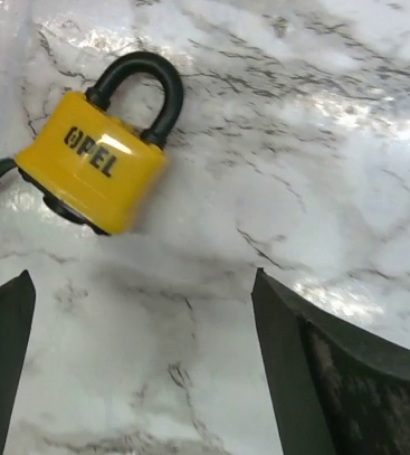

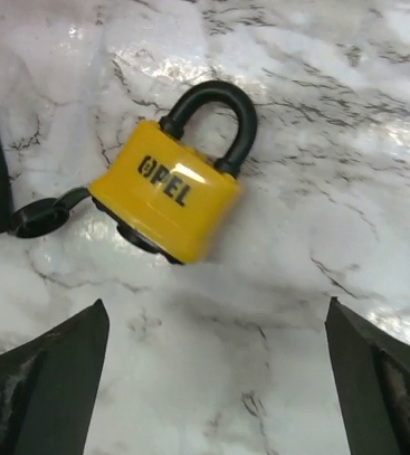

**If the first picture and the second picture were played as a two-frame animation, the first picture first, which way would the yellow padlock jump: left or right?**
Right.

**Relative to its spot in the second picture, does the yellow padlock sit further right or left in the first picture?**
Left.

